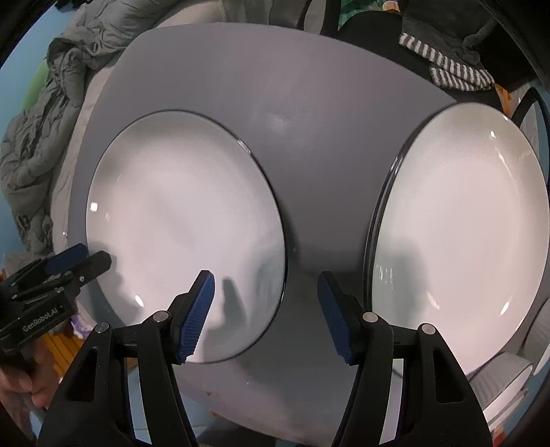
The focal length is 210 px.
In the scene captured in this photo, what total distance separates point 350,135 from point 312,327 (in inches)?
4.98

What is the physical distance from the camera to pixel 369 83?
0.105 m

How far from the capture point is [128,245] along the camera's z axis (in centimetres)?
15.8

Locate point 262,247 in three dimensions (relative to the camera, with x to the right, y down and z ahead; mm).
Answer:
(-3, 14, 126)

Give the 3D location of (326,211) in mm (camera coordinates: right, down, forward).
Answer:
(35, -8, 123)

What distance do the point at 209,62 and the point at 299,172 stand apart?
0.379 ft

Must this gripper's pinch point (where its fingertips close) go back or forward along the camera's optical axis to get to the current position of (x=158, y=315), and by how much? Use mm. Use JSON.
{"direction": "back", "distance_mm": 55}

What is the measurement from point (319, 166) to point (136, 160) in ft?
0.446

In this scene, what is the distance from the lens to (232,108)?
128mm

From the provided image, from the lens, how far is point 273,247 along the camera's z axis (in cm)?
12.4

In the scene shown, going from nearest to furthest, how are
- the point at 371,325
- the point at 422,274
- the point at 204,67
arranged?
the point at 371,325 < the point at 422,274 < the point at 204,67

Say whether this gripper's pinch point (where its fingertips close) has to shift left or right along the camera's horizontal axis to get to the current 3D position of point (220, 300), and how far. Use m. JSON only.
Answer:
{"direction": "left", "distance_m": 0.033}

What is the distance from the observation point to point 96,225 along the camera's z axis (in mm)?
152

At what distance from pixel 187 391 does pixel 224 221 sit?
210 millimetres

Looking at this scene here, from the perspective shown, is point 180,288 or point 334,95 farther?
point 180,288

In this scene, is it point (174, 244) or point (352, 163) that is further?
point (174, 244)

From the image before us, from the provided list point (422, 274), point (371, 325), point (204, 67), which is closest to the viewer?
point (371, 325)

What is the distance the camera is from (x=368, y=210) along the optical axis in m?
0.116

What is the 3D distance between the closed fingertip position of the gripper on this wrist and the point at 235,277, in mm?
22

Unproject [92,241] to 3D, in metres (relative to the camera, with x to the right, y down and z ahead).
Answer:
(-0.165, 0.017, 0.152)

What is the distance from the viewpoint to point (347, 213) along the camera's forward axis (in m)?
0.120

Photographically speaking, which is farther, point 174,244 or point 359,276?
point 174,244

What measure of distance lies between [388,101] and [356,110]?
2.5cm

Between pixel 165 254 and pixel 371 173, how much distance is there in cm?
15.4

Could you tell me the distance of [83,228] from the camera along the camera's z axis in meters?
0.182

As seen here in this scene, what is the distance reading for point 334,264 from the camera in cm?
12.5

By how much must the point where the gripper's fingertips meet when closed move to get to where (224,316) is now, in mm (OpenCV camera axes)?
(-32, 29, 12)
